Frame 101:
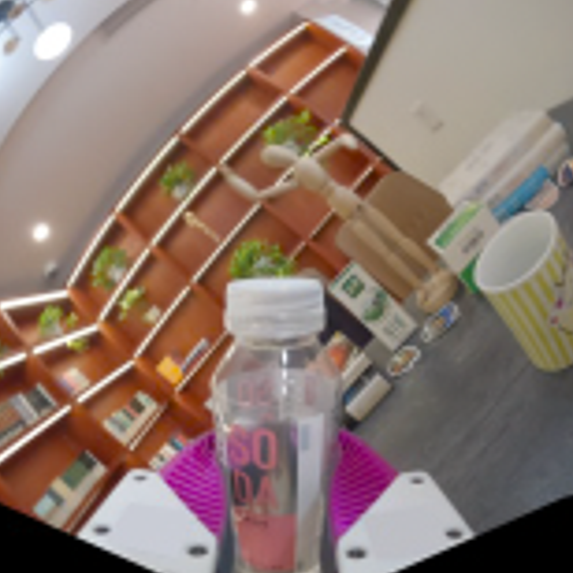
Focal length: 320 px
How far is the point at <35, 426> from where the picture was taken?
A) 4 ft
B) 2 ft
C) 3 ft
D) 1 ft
A
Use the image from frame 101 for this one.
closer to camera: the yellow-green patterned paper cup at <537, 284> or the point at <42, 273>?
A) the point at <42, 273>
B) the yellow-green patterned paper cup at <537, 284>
B
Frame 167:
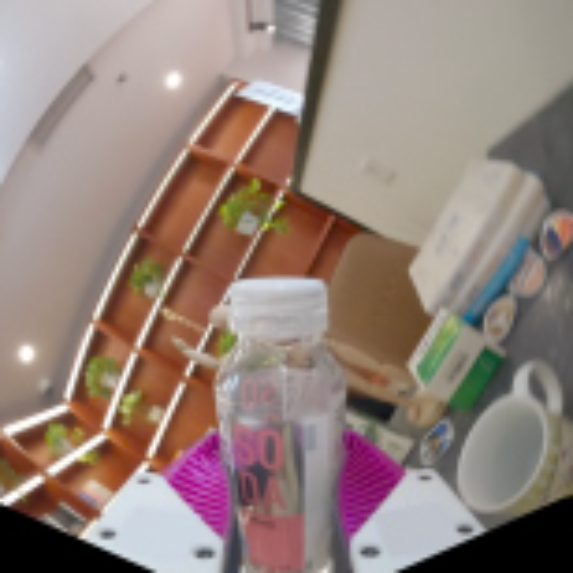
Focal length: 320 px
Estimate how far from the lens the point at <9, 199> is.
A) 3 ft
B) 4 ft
B
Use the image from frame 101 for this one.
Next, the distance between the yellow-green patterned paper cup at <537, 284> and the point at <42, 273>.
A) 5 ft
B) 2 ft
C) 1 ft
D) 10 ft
D
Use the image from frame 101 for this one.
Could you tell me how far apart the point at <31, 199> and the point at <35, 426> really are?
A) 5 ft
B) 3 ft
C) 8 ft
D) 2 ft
A
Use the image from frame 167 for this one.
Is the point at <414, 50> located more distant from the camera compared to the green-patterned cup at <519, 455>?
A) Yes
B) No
A
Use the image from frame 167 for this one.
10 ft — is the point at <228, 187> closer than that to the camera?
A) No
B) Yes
B
